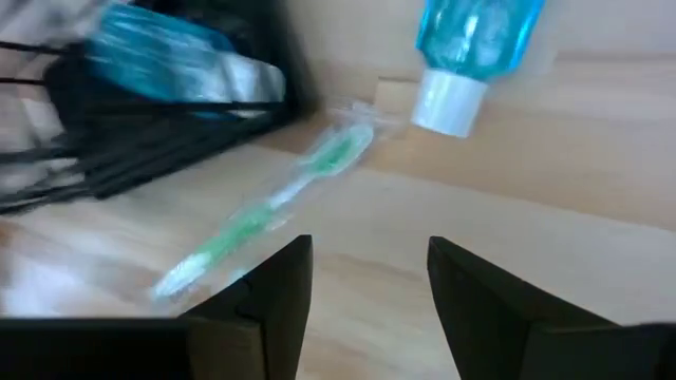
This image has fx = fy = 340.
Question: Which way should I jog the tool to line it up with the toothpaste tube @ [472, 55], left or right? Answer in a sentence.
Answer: The toothpaste tube @ [472, 55] lies to the gripper's right.

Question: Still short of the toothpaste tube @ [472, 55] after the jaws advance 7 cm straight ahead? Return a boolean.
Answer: false

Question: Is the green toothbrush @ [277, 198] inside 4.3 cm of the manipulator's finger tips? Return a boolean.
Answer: false

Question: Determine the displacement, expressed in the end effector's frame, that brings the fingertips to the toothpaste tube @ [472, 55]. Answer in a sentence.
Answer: In gripper coordinates, the offset from the fingertips to the toothpaste tube @ [472, 55] is 3.6 cm to the right, 5.8 cm up and 3.3 cm forward.

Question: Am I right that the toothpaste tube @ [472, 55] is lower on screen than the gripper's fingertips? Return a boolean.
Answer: False.

